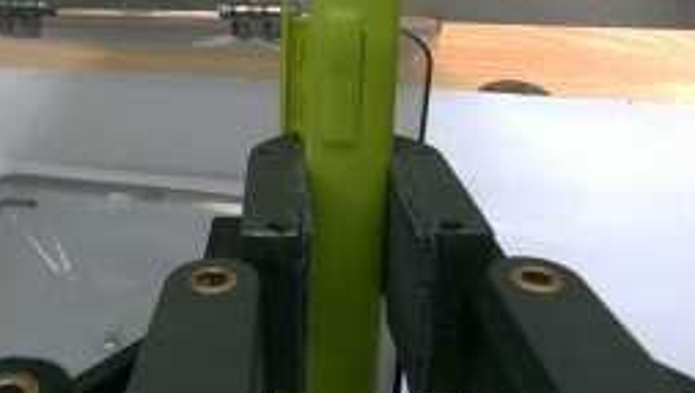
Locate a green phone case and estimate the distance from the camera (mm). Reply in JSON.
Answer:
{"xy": [342, 26], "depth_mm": 84}

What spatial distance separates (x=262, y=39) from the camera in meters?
0.22

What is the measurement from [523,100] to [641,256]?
4.06 inches

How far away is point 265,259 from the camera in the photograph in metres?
0.08

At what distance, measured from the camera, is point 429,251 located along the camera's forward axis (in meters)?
0.08

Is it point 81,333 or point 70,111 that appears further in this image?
point 70,111

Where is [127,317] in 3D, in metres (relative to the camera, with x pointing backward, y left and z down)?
(-0.244, 0.091, 0.050)

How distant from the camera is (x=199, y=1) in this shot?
1.45 metres

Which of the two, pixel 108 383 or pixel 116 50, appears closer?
pixel 108 383

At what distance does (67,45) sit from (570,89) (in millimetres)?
275

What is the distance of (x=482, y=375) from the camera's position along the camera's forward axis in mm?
79

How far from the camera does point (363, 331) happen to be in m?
0.10

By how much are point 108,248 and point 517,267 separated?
9.11 inches

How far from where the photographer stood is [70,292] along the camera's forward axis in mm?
253

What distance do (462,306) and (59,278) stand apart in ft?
0.75

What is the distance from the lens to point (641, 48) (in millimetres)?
380

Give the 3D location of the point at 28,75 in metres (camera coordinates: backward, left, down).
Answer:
(-0.251, 0.142, -0.054)

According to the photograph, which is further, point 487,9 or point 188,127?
point 487,9
